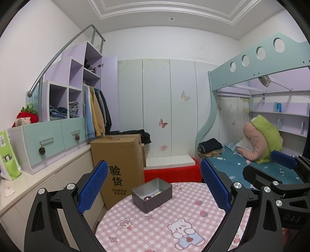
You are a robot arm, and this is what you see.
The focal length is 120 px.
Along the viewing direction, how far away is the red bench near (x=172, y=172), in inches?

56.2 inches.

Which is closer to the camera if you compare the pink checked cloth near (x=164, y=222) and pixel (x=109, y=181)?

The pink checked cloth near (x=164, y=222).

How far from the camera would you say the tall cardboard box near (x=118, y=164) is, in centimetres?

102.0 centimetres.

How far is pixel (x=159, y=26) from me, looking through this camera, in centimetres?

150.5 centimetres.

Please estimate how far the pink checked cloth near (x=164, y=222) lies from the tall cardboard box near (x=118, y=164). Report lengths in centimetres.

79.1 centimetres.

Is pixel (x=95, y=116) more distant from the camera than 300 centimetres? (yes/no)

No.

